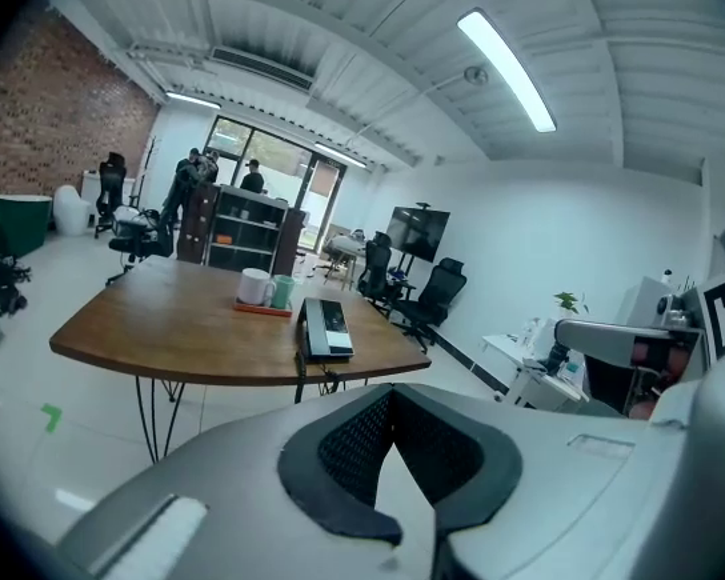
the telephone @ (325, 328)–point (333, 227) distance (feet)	13.6
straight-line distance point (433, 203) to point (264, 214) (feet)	7.6
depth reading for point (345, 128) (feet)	8.8
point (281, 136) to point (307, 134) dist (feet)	2.0
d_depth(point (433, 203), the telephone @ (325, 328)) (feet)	7.3
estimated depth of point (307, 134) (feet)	11.1
